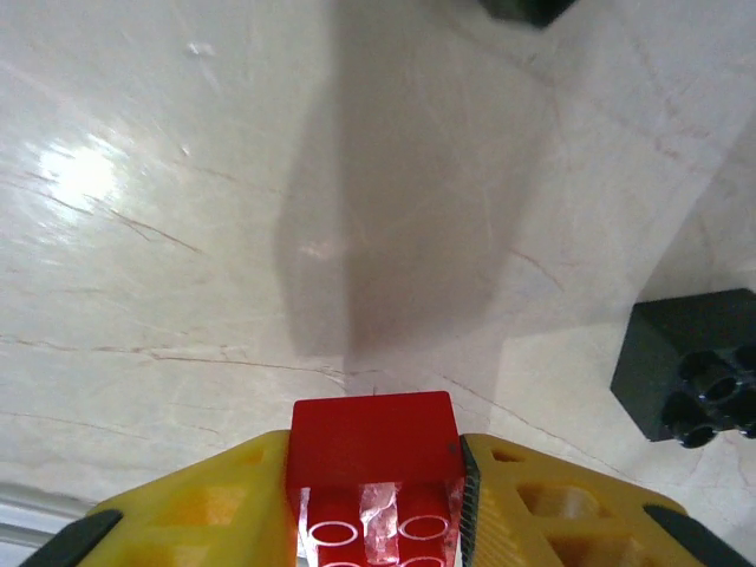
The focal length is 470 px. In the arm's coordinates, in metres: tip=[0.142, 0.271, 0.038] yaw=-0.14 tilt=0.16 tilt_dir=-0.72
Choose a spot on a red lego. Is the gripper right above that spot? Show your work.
Red lego: pixel (375, 454)
Where the gripper would land: (379, 460)
Gap right in the image ≈ -0.002 m
Gap up in the image ≈ 0.009 m
Image right, in the arm's axes = (cos(yaw), sin(yaw)) = (cos(-0.14), sin(-0.14)) = (0.990, -0.140)
Image up, in the arm's axes = (-sin(yaw), cos(yaw)) = (0.140, 0.990)
Move = gap right * image right + gap up * image up = -0.002 * (0.990, -0.140) + 0.009 * (0.140, 0.990) = (-0.001, 0.009) m
Target = tip + move = (0.142, 0.271) + (-0.001, 0.009) = (0.141, 0.280) m
Distance to move = sqrt((-0.001)^2 + 0.009^2) = 0.009 m
Lined up (within 0.02 m)? 0.009 < 0.02, so yes
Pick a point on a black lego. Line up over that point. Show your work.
Black lego: pixel (691, 378)
Where the gripper would land: (379, 460)
Gap right in the image ≈ 0.072 m
Gap up in the image ≈ 0.005 m
Image right, in the arm's axes = (cos(yaw), sin(yaw)) = (cos(-0.14), sin(-0.14)) = (0.990, -0.140)
Image up, in the arm's axes = (-sin(yaw), cos(yaw)) = (0.140, 0.990)
Move = gap right * image right + gap up * image up = 0.072 * (0.990, -0.140) + 0.005 * (0.140, 0.990) = (0.072, -0.005) m
Target = tip + move = (0.142, 0.271) + (0.072, -0.005) = (0.214, 0.266) m
Distance to move = sqrt(0.072^2 + (-0.005)^2) = 0.072 m
Lined up before moving (within 0.02 m)? 0.072 >= 0.02, so no
